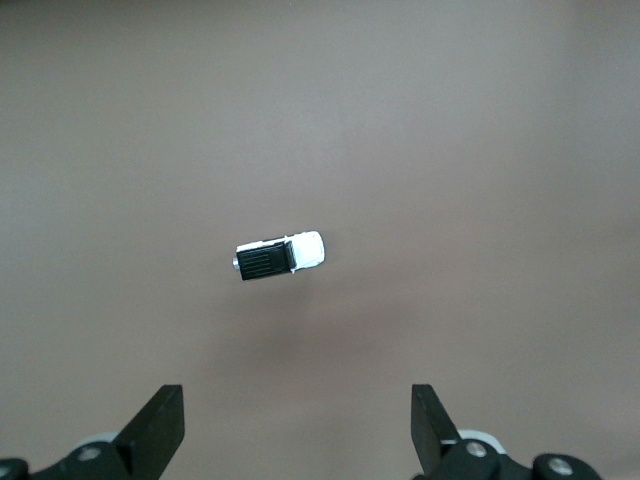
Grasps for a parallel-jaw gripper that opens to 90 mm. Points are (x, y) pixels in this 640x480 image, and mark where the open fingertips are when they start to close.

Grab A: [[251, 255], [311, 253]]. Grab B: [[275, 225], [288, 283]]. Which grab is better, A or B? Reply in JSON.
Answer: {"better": "B", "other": "too_narrow"}

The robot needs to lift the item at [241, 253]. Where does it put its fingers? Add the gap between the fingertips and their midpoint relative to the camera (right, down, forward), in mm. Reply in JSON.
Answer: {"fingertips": [[275, 232], [285, 277]], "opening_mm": 68, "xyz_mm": [-63, 16, 576]}

